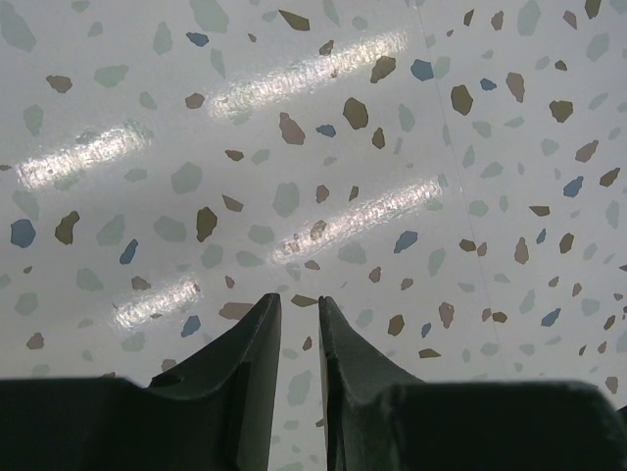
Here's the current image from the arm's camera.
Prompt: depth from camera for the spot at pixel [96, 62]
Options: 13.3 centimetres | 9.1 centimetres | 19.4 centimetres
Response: 19.4 centimetres

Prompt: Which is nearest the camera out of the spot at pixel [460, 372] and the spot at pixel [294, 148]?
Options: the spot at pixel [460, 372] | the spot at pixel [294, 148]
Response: the spot at pixel [294, 148]

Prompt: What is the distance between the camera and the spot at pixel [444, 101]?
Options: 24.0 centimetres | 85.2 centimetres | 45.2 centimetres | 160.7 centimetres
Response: 24.0 centimetres

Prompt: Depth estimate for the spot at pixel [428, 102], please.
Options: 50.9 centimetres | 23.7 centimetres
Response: 23.7 centimetres

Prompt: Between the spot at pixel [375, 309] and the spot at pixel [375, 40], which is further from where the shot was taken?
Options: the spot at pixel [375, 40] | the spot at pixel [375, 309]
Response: the spot at pixel [375, 309]

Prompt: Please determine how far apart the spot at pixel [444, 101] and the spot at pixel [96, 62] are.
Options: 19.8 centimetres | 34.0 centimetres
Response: 19.8 centimetres

